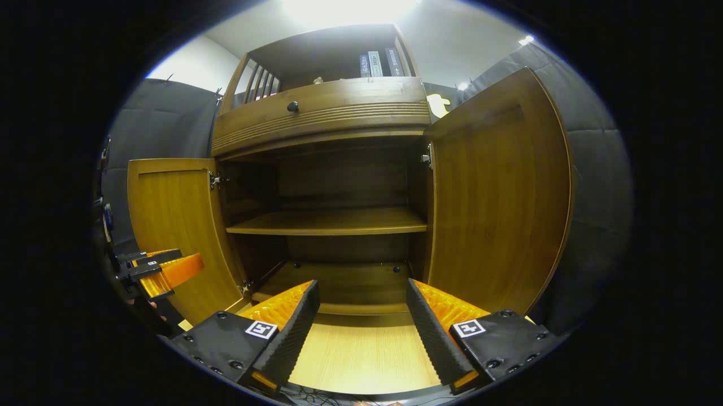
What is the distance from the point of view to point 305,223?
43.7 centimetres

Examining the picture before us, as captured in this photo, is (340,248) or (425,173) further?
(340,248)

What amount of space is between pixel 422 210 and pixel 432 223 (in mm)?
94

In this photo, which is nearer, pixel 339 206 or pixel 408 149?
pixel 408 149

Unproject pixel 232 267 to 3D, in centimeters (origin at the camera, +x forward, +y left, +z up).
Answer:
(40.5, 38.3, -20.2)

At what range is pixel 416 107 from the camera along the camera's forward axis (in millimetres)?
298

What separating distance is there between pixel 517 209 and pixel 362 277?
633 mm

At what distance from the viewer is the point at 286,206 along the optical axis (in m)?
0.747

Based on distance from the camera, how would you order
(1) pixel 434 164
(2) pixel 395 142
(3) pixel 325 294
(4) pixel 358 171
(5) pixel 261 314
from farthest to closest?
(4) pixel 358 171, (3) pixel 325 294, (2) pixel 395 142, (1) pixel 434 164, (5) pixel 261 314

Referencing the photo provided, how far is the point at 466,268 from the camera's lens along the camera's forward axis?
193mm

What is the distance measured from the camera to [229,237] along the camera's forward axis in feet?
1.355

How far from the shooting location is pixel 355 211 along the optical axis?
596mm

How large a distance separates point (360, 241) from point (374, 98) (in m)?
0.622

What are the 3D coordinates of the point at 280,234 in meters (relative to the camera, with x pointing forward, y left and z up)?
(0.386, 0.191, -0.071)

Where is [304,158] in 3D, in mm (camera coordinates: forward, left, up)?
(705, 245, 231)

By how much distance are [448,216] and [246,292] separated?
606mm

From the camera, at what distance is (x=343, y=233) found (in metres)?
0.363

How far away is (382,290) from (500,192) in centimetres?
53.4

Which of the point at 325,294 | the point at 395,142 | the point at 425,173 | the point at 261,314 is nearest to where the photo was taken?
the point at 261,314

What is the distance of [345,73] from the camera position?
1.989ft

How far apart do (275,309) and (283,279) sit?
0.632 m

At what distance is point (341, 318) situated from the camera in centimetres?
50.6

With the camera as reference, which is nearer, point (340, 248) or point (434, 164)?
point (434, 164)
